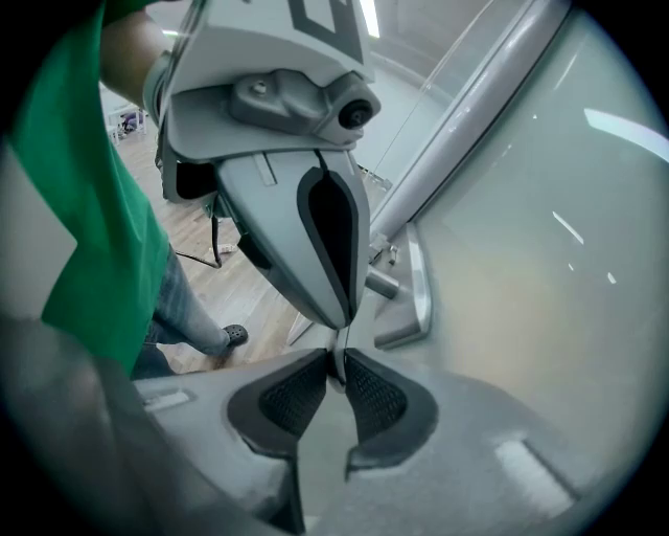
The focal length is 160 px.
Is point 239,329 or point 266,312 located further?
point 266,312

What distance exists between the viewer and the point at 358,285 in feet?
0.39

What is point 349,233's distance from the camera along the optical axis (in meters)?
0.11

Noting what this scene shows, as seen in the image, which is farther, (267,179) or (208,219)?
(208,219)

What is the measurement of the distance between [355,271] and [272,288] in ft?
3.79

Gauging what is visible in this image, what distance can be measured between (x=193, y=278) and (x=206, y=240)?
0.38m

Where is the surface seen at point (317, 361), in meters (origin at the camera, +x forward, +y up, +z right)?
(0.074, -0.048, -0.010)

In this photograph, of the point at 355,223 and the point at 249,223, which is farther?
the point at 355,223

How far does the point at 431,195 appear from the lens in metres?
0.20

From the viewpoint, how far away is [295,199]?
0.287ft

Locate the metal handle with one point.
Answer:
[415,293]

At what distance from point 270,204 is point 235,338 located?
1.02 meters

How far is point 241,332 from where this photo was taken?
0.85 metres

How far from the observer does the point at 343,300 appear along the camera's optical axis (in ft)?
0.36

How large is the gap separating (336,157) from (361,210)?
46mm

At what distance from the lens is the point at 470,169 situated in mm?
143

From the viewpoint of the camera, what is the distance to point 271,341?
0.93 m

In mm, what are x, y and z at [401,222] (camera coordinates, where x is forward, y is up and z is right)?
(239, 75, 107)
